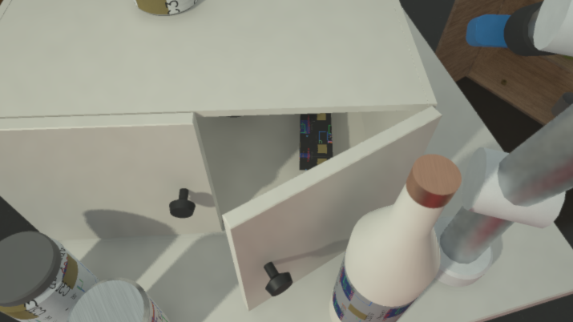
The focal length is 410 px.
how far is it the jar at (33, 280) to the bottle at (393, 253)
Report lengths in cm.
around 31.9cm

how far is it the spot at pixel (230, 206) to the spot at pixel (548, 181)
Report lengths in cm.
around 38.2cm

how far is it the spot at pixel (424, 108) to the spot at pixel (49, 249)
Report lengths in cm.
around 38.1cm

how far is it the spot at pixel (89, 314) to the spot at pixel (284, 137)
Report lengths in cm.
around 35.4cm

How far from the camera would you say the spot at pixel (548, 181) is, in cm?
around 30.5cm

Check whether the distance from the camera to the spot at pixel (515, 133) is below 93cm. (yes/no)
no

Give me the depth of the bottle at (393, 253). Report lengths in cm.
around 30.5cm

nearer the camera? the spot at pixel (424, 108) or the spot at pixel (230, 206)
the spot at pixel (424, 108)

